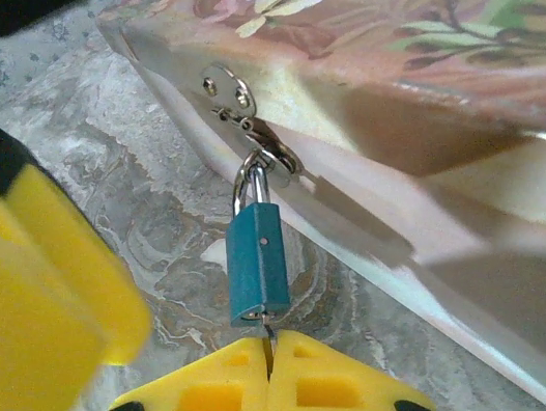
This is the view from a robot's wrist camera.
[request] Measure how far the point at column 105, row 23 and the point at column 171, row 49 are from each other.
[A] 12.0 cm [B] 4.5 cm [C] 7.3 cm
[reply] C
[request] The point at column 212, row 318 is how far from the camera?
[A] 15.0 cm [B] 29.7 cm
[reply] A
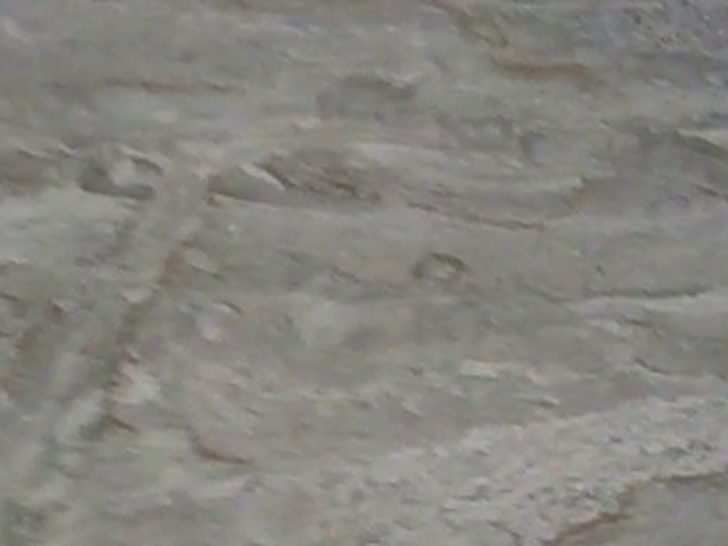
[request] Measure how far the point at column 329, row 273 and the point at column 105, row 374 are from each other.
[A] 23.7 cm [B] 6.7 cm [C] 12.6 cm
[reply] B
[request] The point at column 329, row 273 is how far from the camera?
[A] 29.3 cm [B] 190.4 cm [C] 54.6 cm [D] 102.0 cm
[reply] A
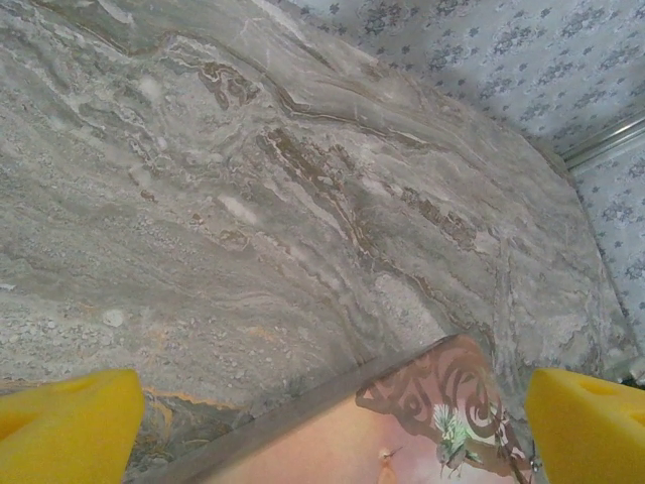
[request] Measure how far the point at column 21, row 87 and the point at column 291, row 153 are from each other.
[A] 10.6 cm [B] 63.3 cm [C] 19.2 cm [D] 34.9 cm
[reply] C
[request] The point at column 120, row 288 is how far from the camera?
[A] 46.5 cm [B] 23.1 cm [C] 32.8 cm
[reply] B
